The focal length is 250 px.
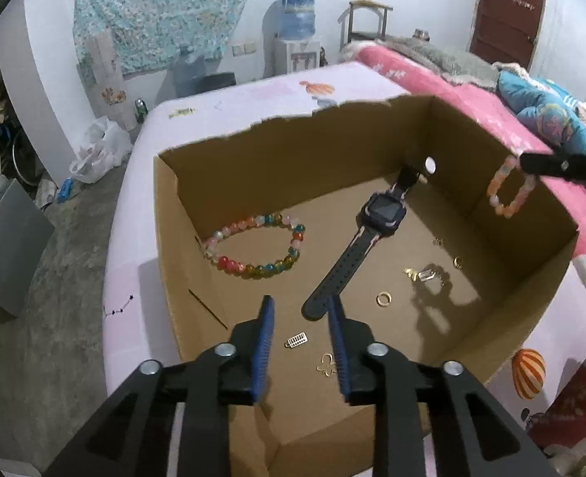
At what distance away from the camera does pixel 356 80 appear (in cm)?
48.5

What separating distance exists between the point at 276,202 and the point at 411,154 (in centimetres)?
18.9

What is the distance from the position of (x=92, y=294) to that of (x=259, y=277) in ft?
2.908

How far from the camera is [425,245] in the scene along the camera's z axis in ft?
0.785

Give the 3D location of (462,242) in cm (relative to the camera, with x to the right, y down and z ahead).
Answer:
(19.1, 0.4, 23.9)

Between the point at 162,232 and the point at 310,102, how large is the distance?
0.419m

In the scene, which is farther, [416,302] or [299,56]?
[299,56]

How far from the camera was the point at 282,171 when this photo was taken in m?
0.230

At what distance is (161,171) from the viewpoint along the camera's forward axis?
160mm

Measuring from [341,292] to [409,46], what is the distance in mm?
771

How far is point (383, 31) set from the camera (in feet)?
4.885

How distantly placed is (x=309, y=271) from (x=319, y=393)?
0.353 ft

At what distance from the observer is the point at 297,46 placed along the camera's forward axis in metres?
1.361

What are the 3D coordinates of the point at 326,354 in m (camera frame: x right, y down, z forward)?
(0.026, 0.092, 0.184)

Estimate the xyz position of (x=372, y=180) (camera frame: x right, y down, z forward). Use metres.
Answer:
(0.097, -0.072, 0.296)

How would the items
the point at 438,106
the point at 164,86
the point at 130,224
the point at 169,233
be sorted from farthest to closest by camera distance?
the point at 164,86 > the point at 130,224 > the point at 438,106 > the point at 169,233

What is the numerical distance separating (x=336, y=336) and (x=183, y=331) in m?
0.065

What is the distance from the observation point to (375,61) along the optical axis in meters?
0.542

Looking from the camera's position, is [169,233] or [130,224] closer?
[169,233]

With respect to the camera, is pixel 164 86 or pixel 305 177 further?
pixel 164 86

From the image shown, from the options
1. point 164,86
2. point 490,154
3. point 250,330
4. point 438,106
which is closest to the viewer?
point 250,330

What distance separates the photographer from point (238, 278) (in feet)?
0.746

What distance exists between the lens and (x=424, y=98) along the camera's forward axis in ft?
0.736
